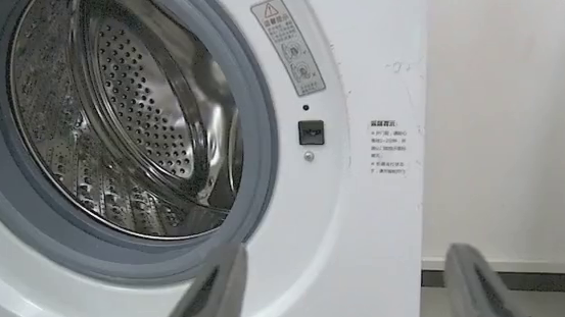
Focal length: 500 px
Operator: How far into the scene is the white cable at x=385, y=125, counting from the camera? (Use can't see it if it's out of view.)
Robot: can't see it
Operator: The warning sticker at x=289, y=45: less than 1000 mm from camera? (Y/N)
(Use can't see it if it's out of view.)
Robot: Y.
